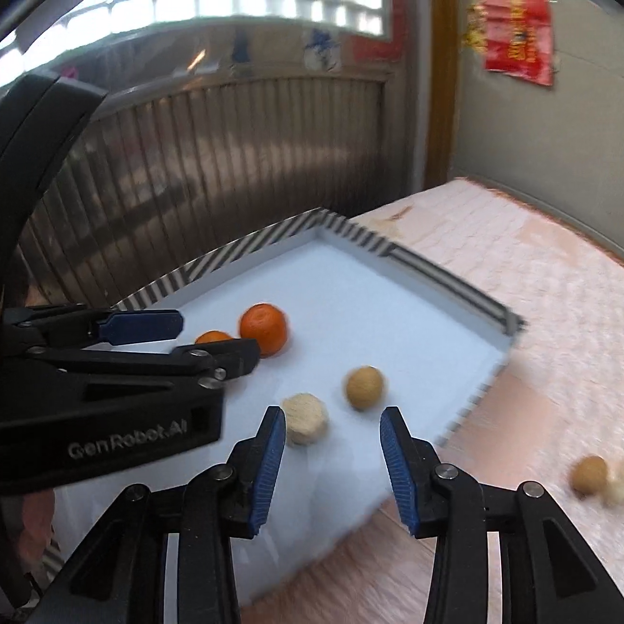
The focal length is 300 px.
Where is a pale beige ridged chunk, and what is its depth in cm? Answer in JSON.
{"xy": [304, 419], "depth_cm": 15.1}
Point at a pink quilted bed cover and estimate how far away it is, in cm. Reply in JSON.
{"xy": [565, 298], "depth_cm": 24.3}
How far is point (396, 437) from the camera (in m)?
0.097
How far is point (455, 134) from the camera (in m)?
0.549
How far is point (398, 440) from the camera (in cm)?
9.4
